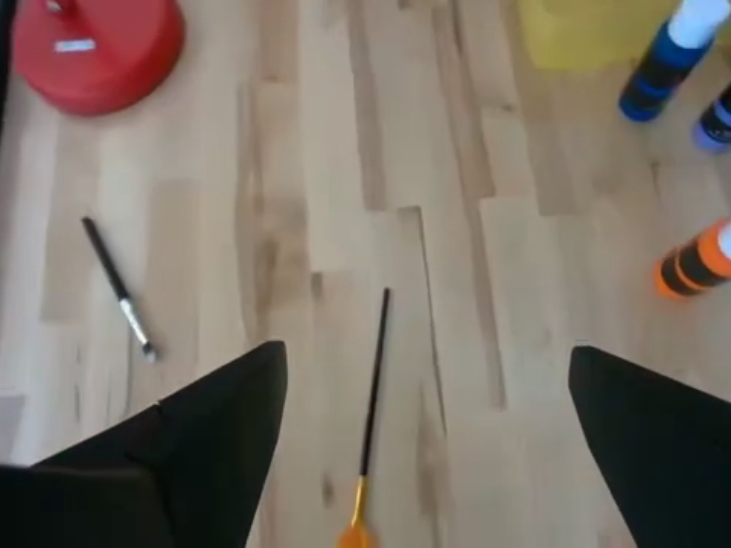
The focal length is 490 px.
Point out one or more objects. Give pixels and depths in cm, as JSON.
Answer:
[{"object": "orange bottle", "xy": [724, 253], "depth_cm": 26.3}, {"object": "thin paintbrush", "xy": [369, 410], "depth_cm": 34.2}]

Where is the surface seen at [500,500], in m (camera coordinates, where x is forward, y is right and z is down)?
(0.317, 0.088, 0.148)

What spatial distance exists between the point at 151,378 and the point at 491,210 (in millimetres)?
283

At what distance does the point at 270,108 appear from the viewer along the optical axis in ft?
1.371

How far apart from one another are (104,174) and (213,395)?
406mm

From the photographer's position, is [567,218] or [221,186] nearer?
[567,218]

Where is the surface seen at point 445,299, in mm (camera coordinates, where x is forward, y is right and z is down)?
(357, 58, 18)

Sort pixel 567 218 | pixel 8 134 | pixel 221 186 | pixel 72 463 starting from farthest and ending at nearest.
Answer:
pixel 8 134 > pixel 221 186 > pixel 567 218 > pixel 72 463

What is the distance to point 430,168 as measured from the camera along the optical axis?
1.264ft

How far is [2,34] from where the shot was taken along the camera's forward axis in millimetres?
459

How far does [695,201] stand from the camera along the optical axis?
351 millimetres

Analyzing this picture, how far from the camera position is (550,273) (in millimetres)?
352

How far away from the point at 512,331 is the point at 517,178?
0.118m

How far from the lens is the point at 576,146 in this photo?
1.227 ft

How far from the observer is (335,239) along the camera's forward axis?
0.380 m

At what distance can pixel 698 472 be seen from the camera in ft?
0.221

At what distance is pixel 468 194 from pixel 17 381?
14.67 inches

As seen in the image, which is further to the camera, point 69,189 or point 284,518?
point 69,189
